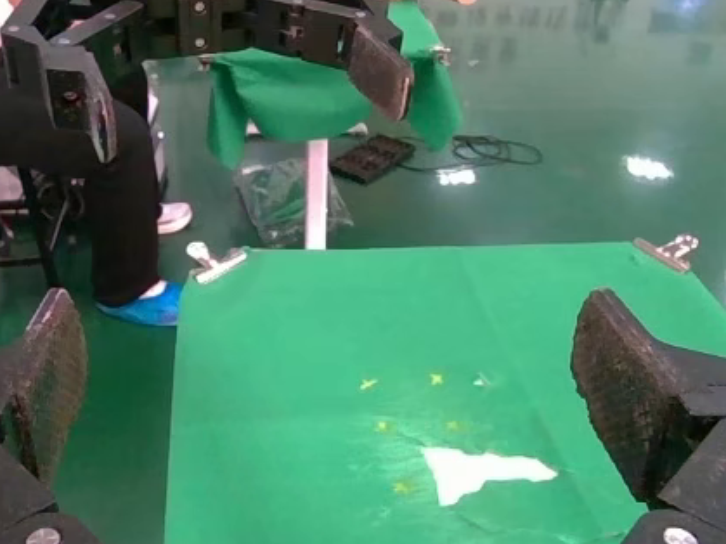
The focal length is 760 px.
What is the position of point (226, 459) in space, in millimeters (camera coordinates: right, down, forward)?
(-120, 163, 650)

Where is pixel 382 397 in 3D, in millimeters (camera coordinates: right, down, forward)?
(16, 119, 729)

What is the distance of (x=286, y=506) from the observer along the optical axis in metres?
0.615

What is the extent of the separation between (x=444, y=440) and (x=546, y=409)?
4.23 inches

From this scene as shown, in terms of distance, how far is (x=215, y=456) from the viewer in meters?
0.651

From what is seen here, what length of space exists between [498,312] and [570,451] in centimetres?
20.2

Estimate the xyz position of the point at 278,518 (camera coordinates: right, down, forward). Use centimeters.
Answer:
(-6.9, 19.8, 60.3)

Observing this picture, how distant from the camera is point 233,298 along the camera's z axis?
841 millimetres

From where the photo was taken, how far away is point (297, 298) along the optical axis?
850mm

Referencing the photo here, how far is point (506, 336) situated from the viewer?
32.17 inches

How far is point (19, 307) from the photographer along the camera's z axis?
178.8 centimetres

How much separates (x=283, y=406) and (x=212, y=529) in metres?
0.150

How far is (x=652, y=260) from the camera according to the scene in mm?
959

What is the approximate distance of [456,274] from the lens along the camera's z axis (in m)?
0.908

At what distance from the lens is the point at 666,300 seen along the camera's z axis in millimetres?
888
